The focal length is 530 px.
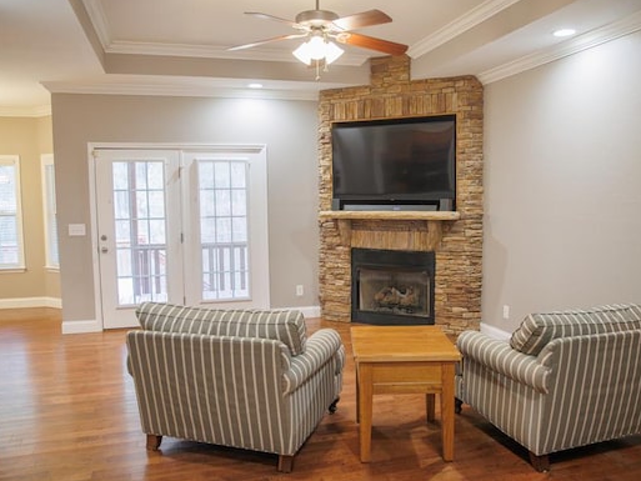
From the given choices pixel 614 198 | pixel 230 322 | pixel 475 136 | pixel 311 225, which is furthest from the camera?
pixel 311 225

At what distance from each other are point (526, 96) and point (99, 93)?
431cm

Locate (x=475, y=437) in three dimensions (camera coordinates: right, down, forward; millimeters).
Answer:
(933, 1189, 3165)

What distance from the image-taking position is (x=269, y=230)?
6.28m

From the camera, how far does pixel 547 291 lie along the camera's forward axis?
4.51 meters

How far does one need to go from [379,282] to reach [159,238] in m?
2.52

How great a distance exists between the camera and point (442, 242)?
5489 millimetres

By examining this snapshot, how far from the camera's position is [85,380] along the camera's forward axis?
172 inches

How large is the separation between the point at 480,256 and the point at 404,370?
286 cm

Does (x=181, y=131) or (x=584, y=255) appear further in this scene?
(x=181, y=131)

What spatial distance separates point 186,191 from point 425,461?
413 cm

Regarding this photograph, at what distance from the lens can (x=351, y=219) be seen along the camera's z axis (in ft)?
19.3

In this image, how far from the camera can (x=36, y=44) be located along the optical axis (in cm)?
420

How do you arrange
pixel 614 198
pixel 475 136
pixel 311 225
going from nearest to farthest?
pixel 614 198
pixel 475 136
pixel 311 225

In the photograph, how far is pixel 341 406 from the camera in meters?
3.69

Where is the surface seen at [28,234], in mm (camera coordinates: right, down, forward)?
(-4047, -84, 7475)

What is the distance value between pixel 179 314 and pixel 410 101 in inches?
143

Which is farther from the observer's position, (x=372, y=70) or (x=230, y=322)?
(x=372, y=70)

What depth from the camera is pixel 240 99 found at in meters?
6.09

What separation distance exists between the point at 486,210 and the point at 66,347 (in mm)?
4406

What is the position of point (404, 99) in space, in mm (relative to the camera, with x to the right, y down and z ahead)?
(871, -1464, 5538)

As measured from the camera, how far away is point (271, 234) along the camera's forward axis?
6287 millimetres

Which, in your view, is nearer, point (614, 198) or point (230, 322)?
point (230, 322)
